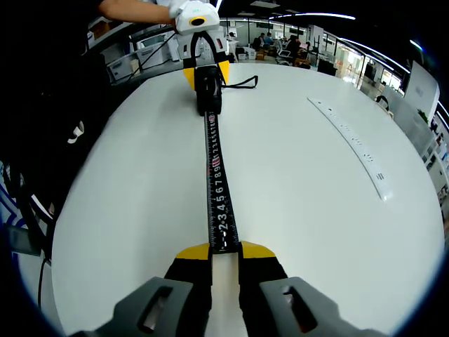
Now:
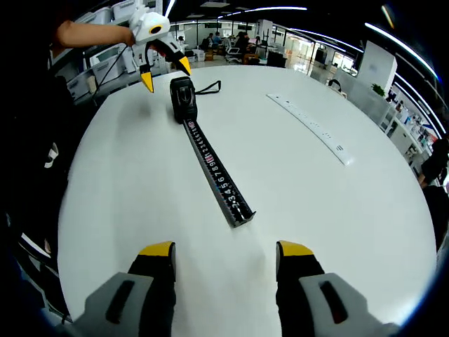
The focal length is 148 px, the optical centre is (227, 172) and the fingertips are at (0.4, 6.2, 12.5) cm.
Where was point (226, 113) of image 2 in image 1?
[256, 111]
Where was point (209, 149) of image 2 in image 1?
[219, 150]
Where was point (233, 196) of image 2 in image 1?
[224, 214]
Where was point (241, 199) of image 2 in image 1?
[232, 222]
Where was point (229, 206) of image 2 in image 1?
[214, 225]
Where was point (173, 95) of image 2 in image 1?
[196, 83]
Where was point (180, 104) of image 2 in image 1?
[203, 94]
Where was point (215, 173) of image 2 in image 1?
[215, 181]
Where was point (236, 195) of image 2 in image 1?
[229, 215]
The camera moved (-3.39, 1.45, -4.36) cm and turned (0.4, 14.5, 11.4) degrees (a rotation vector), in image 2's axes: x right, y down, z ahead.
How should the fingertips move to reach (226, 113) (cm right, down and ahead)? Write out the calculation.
In image 1: (256, 111)
Lens distortion: small
Corrected for the turn = (256, 111) rotated by (-0.4, -14.5, -11.4) degrees = (206, 112)
Disparity in x = 206 - 226 = -20 px
Pixels from centre = 206 - 227 = -21 px
Depth = (focal length · move right - pixels from centre · move ahead) / disparity = (148 · (-3.39) - (-21) · (-4.36)) / (-20) = (-501.72 - 91.56) / (-20) = -593.28 / (-20) = 29.7 cm
Right of the camera ≈ -0.2 cm
Down from the camera ≈ -12.6 cm
From the fingertips = (right, down, depth) - fingertips = (-0.2, -12.6, 29.7) - (0.4, 6.2, 12.5) = (-0.6, -18.8, 17.2) cm
Is that point where the fingertips would close? no
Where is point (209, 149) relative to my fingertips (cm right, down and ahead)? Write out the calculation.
In image 1: (219, 150)
Lens distortion: small
Corrected for the turn = (219, 150) rotated by (-0.4, -14.5, -11.4) degrees = (176, 156)
Disparity in x = 176 - 209 = -33 px
Pixels from centre = 176 - 227 = -51 px
Depth = (focal length · move right - pixels from centre · move ahead) / disparity = (148 · (-3.39) - (-51) · (-4.36)) / (-33) = (-501.72 - 222.36) / (-33) = -724.08 / (-33) = 21.9 cm
Right of the camera = (x - centre x) · depth / focal length = (209 - 227) · 21.9 / 148 = -2.7 cm
Down from the camera = (y - centre y) · depth / focal length = (149 - 172) · 21.9 / 148 = -3.4 cm
From the fingertips = (right, down, depth) - fingertips = (-2.7, -3.4, 21.9) - (0.4, 6.2, 12.5) = (-3.1, -9.6, 9.4) cm
Is that point where the fingertips would close? no
